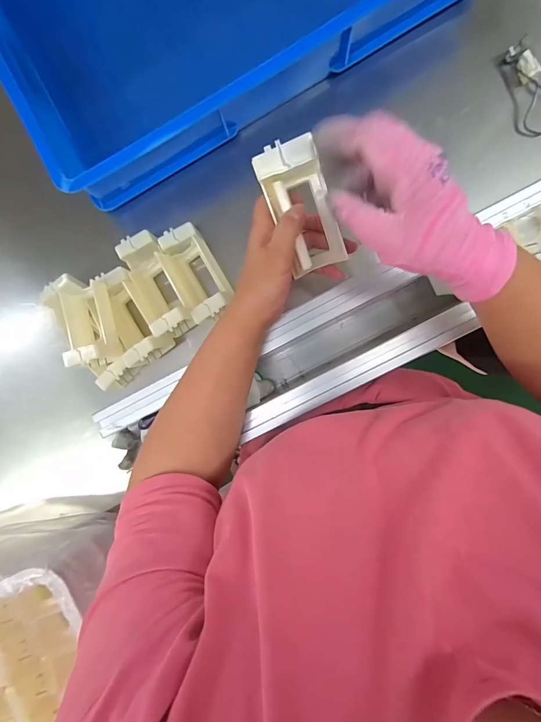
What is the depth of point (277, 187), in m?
0.29
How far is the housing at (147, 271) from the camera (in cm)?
48.9
